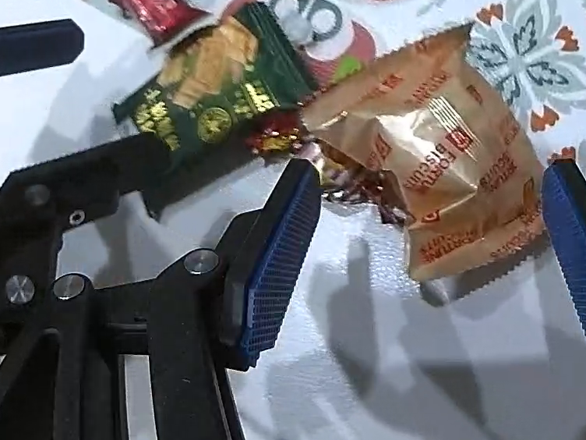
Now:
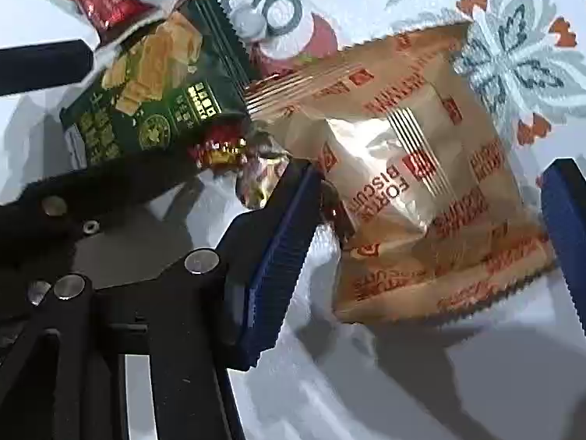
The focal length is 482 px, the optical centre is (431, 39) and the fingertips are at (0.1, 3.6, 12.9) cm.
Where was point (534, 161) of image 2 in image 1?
[546, 145]
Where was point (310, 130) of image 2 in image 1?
[363, 126]
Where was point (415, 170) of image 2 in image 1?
[457, 144]
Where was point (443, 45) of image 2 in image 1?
[455, 44]
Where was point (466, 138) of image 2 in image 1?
[490, 112]
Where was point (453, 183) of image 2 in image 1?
[488, 149]
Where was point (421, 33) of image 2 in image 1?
[435, 38]
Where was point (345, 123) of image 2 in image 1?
[392, 117]
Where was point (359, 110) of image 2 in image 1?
[400, 106]
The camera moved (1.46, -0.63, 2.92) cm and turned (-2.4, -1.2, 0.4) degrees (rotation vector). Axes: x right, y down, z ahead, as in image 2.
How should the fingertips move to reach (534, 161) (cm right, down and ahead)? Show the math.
Match in image 1: (546, 145)
Lens distortion: small
Without the rotation = (546, 145) rotated by (2.4, 1.2, -0.4) degrees = (556, 124)
Shift in y = 124 - 161 = -37 px
Pixels from centre = 124 - 39 = 85 px
Depth = (focal length * move down - pixels from centre * move ahead) / shift = (482 * (-0.63) - 85 * 2.92) / (-37) = (-303.66 - 248.2) / (-37) = -551.86 / (-37) = 14.9 cm
Right of the camera: about 3.3 cm
Down from the camera: about 3.9 cm
Offset = (right, down, depth) - fingertips = (3.3, 3.9, 14.9) - (0.1, 3.6, 12.9) = (3.2, 0.3, 2.0) cm
If I closed now, would that point be between the fingertips? no
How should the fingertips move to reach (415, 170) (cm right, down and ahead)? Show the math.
Match in image 1: (457, 144)
Lens distortion: small
Without the rotation = (457, 144) rotated by (2.4, 1.2, -0.4) degrees = (468, 123)
Shift in x = 468 - 415 = 53 px
Pixels from centre = 468 - 431 = 37 px
Depth = (focal length * move right - pixels from centre * move ahead) / shift = (482 * 1.46 - 37 * 2.92) / 53 = (703.72 - 108.04) / 53 = 595.68 / 53 = 11.2 cm
Right of the camera = (x - centre x) * depth / focal length = (415 - 431) * 11.2 / 482 = -0.4 cm
Down from the camera = (y - centre y) * depth / focal length = (170 - 39) * 11.2 / 482 = 3.0 cm
Offset = (right, down, depth) - fingertips = (-0.4, 3.0, 11.2) - (0.1, 3.6, 12.9) = (-0.5, -0.6, -1.7) cm
If I closed now, would that point be between the fingertips? yes
